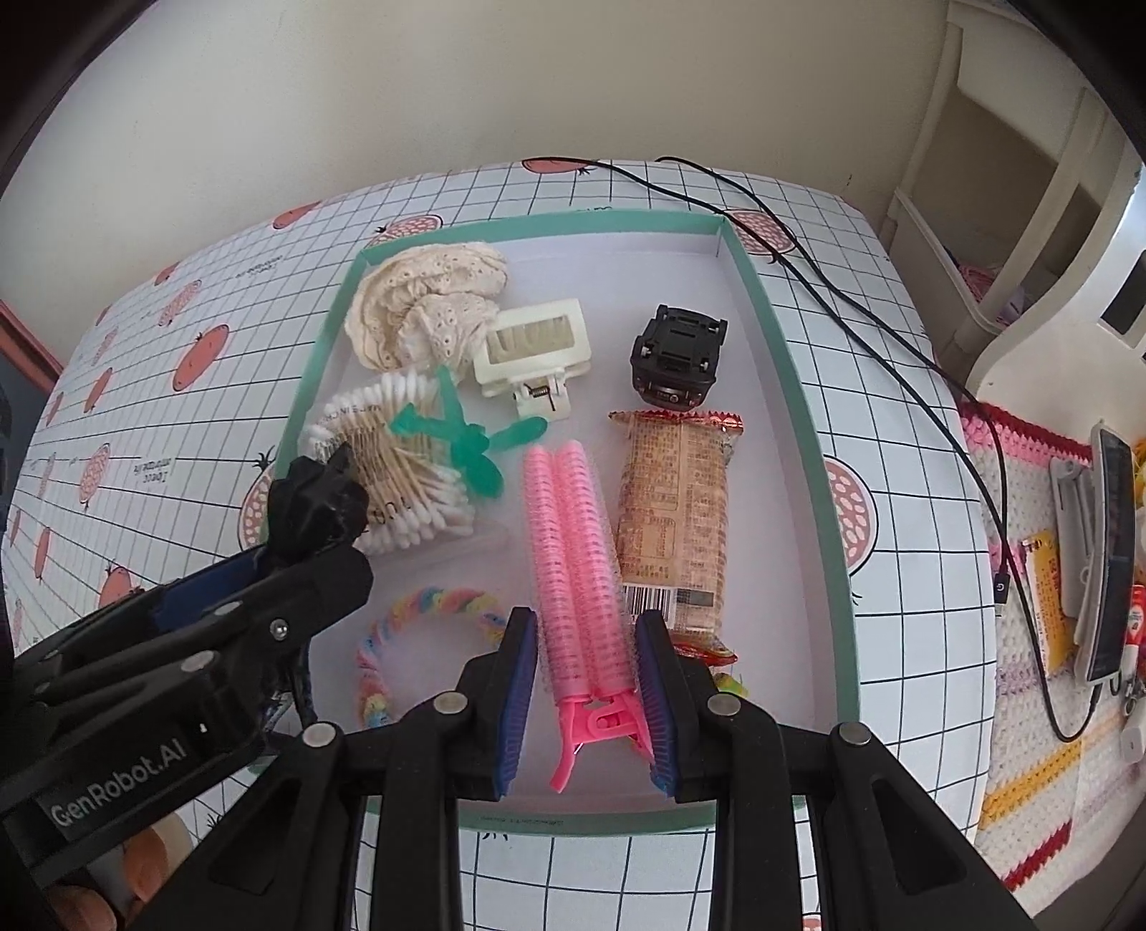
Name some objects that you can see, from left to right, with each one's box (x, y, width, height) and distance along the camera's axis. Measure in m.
- black plastic part: [267, 443, 101, 121]; 0.112 m
- cotton swab bundle: [308, 370, 167, 184]; 0.161 m
- cream fabric scrunchie: [344, 243, 163, 138]; 0.172 m
- colorful braided hair tie: [357, 587, 149, 141]; 0.142 m
- green plastic propeller: [390, 366, 158, 132]; 0.171 m
- white plastic clip: [473, 299, 118, 122]; 0.179 m
- packaged snack bar: [610, 410, 133, 256]; 0.148 m
- black plastic part: [630, 304, 97, 108]; 0.162 m

